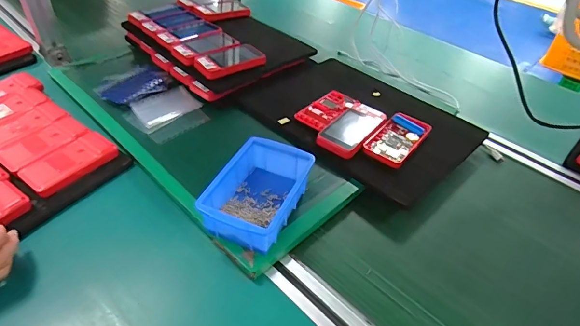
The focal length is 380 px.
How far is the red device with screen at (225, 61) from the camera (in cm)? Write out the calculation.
Edge pixels: (198, 71), (262, 52)
True span ≈ 11.9 cm
Span in the image = √((262 - 198)² + (71 - 52)²) = 67 px
Distance = focal length · true span / span in the image = 380 · 11.9 / 67 = 67.5 cm
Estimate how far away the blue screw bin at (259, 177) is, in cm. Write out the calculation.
Edge pixels: (283, 143), (226, 239)
True span ≈ 14.3 cm
Span in the image = √((283 - 226)² + (239 - 143)²) = 112 px
Distance = focal length · true span / span in the image = 380 · 14.3 / 112 = 48.5 cm
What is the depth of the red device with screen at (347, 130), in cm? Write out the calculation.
Edge pixels: (370, 106), (329, 151)
True span ≈ 9.7 cm
Span in the image = √((370 - 329)² + (151 - 106)²) = 61 px
Distance = focal length · true span / span in the image = 380 · 9.7 / 61 = 60.4 cm
